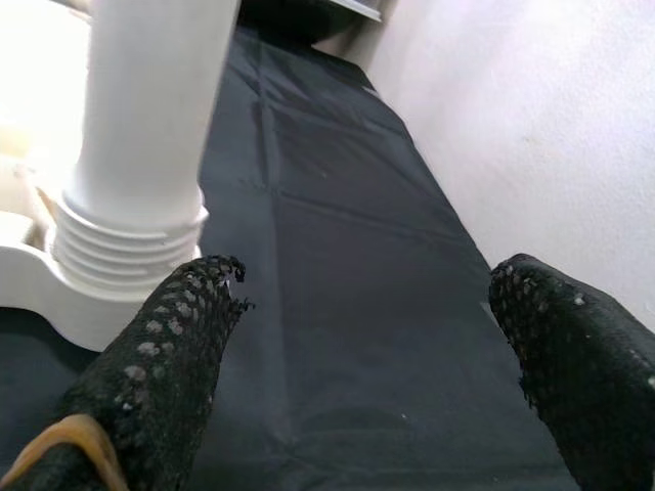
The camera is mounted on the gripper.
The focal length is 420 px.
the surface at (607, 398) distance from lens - 6.3 cm
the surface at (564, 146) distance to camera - 49.2 cm
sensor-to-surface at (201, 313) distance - 7.7 cm
